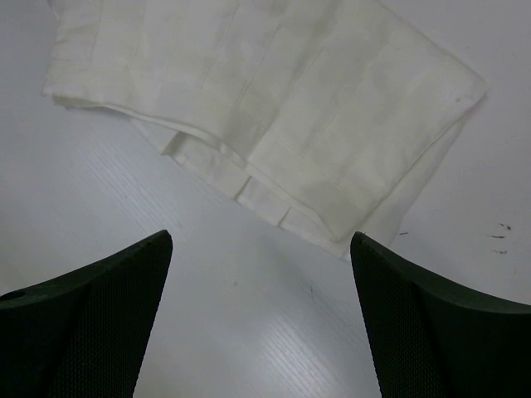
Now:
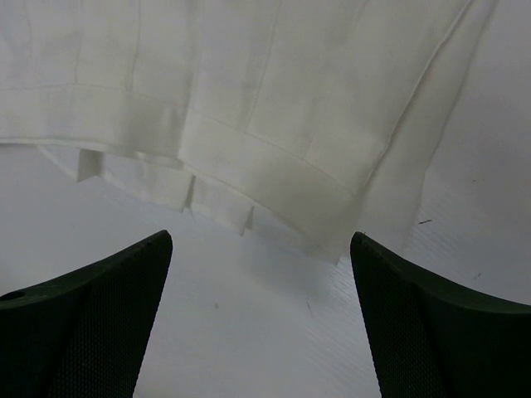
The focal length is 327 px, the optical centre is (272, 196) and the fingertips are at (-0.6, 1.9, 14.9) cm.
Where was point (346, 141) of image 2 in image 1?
[366, 180]
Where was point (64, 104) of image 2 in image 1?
[182, 97]
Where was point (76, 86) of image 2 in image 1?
[200, 91]
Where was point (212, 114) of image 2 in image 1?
[284, 138]
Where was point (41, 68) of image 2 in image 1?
[169, 70]
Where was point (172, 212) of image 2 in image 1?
[226, 198]
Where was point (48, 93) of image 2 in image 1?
[171, 87]
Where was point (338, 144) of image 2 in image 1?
[362, 181]
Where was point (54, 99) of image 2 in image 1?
[175, 92]
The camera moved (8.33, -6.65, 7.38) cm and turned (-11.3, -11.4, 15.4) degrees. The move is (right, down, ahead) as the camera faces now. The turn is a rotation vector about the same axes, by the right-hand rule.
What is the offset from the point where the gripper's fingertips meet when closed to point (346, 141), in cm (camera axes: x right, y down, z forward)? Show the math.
Same point in image 1: (366, 180)
Lens distortion: small
Without the rotation = (366, 180) rotated by (11.3, 11.4, -15.4) degrees = (428, 73)
Disparity in x = 428 − 346 = 82 px
Pixels from centre = 428 − 272 = 156 px
Depth = (focal length × move right − pixels from centre × move ahead) / disparity = (327 × 8.33 − 156 × 7.38) / 82 = (2723.91 − 1151.28) / 82 = 1572.63 / 82 = 19.2 cm
Right of the camera = (x − centre x) × depth / focal length = (346 − 272) × 19.2 / 327 = 4.3 cm
Down from the camera = (y − centre y) × depth / focal length = (141 − 196) × 19.2 / 327 = -3.2 cm
Offset = (right, down, depth) − fingertips = (4.3, -3.2, 19.2) − (-0.6, 1.9, 14.9) = (4.9, -5.1, 4.3) cm
Would closing now pinch that exact spot? no
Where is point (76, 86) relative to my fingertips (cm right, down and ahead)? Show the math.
Same point in image 1: (200, 91)
Lens distortion: small
Without the rotation = (200, 91) rotated by (11.3, 11.4, -15.4) degrees = (227, 36)
Disparity in x = 227 − 76 = 151 px
Pixels from centre = 227 − 272 = -45 px
Depth = (focal length × move right − pixels from centre × move ahead) / disparity = (327 × 8.33 − (-45) × 7.38) / 151 = (2723.91 − (-332.1)) / 151 = 3056.01 / 151 = 20.2 cm
Right of the camera ≈ -12.3 cm
Down from the camera ≈ -6.9 cm
Offset = (right, down, depth) − fingertips = (-12.3, -6.9, 20.2) − (-0.6, 1.9, 14.9) = (-11.7, -8.8, 5.3) cm
Would closing now pinch that exact spot? no
